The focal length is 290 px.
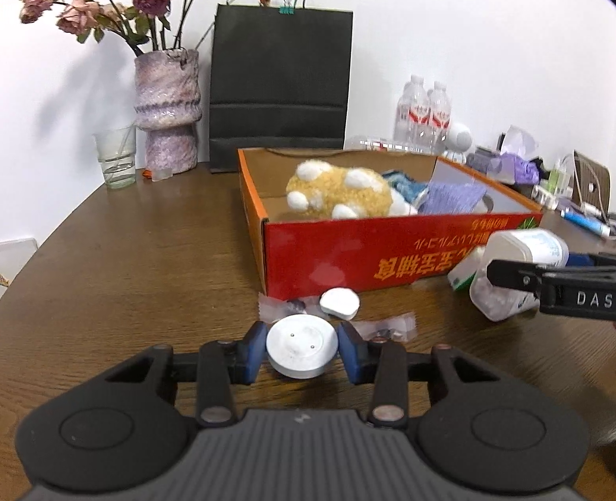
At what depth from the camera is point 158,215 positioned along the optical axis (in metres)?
0.358

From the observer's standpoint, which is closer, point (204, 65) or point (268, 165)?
point (268, 165)

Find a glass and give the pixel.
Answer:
[114,161]

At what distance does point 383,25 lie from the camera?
53.4 centimetres

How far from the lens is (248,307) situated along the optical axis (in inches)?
8.77

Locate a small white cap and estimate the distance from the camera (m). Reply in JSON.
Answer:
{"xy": [339, 302], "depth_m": 0.214}

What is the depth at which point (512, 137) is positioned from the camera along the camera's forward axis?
1.966 ft

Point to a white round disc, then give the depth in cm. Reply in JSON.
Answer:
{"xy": [302, 350], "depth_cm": 13.6}

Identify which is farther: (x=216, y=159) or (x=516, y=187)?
(x=516, y=187)

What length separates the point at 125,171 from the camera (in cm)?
45.5

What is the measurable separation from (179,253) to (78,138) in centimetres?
54.7

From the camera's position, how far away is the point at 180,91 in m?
0.437

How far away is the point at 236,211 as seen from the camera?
377 mm

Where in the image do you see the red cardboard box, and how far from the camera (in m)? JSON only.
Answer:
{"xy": [384, 253], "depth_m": 0.224}

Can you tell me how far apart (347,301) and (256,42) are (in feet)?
1.573

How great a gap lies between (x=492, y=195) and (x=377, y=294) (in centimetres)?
26.2

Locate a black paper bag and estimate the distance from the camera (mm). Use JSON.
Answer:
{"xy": [280, 86], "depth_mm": 479}

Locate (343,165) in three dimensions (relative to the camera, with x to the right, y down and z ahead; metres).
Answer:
(0.053, -0.126, 0.424)

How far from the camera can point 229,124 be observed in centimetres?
49.0

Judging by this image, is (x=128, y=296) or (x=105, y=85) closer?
(x=128, y=296)

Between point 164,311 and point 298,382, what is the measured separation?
0.392 feet

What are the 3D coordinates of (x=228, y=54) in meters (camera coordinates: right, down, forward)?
(-0.140, -0.349, 0.426)
